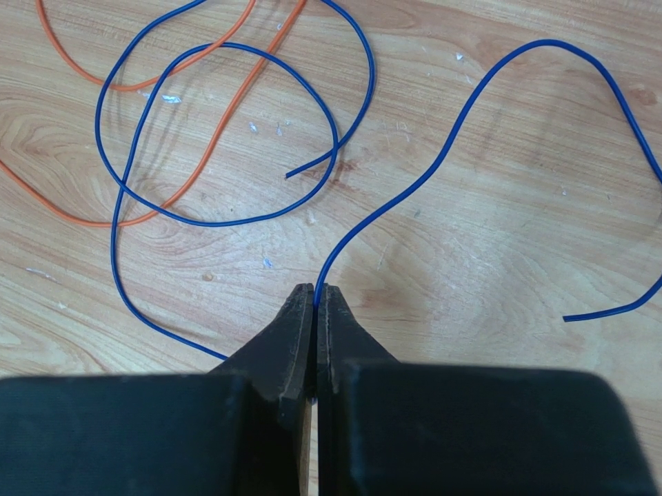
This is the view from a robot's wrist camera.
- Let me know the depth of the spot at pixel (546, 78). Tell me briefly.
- 0.161 m.
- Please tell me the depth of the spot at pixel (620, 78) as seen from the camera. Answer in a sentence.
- I'd estimate 0.158 m.
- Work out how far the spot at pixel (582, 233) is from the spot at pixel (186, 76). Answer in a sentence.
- I get 0.166 m.
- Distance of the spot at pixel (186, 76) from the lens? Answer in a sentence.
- That's 0.181 m.
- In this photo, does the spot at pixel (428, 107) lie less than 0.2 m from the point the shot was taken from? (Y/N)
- Y
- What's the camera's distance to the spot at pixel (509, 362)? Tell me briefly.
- Looks like 0.172 m.
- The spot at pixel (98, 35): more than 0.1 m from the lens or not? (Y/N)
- Y
